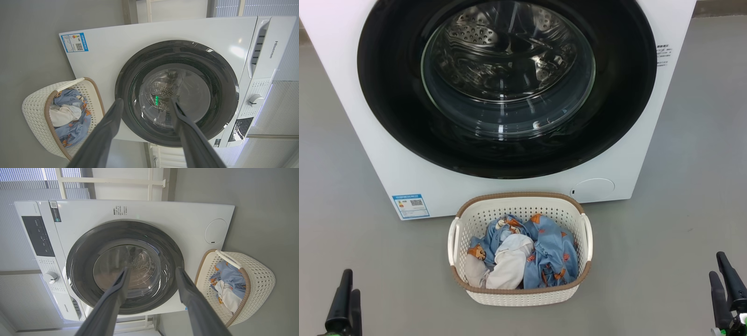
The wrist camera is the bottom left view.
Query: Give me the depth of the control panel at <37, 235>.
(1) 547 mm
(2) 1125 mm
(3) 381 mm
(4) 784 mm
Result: (3)
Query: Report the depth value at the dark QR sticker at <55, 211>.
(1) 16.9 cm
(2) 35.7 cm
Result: (2)
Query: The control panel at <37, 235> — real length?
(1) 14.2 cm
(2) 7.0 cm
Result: (1)
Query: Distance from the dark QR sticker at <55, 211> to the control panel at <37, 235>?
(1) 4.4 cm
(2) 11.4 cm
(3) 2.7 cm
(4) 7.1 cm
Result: (2)
